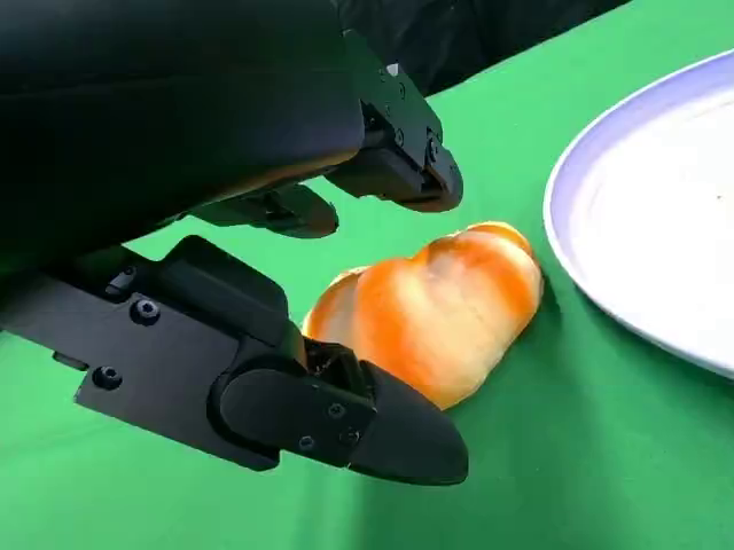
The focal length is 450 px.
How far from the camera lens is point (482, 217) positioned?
259 mm

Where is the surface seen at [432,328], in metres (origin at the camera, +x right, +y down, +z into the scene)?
(0.020, 0.017, 0.150)

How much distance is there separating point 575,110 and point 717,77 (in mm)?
92

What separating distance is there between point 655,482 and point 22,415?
1.420 feet

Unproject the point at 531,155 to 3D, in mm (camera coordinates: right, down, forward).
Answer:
(99, -76, 281)

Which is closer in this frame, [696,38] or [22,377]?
[696,38]

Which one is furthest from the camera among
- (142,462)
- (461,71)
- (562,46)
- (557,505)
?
(461,71)

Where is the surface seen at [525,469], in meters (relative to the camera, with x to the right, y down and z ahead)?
(0.050, 0.064, 0.148)

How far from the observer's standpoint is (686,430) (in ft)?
0.440

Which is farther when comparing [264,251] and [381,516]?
[264,251]

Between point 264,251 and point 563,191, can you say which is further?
point 264,251

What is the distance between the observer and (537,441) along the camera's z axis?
6.01 inches

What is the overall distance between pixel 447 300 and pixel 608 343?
0.212 ft

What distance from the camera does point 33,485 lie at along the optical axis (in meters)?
0.278

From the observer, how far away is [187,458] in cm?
22.8

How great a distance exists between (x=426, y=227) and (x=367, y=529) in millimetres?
172

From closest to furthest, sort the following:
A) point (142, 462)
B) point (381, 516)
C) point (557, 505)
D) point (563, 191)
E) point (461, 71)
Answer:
point (557, 505) < point (381, 516) < point (563, 191) < point (142, 462) < point (461, 71)

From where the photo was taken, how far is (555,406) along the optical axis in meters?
0.158

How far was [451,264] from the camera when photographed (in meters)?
0.162

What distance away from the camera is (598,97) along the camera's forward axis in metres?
0.294

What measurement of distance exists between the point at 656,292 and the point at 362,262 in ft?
0.530

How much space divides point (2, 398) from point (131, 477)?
0.267 m

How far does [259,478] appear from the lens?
0.198m
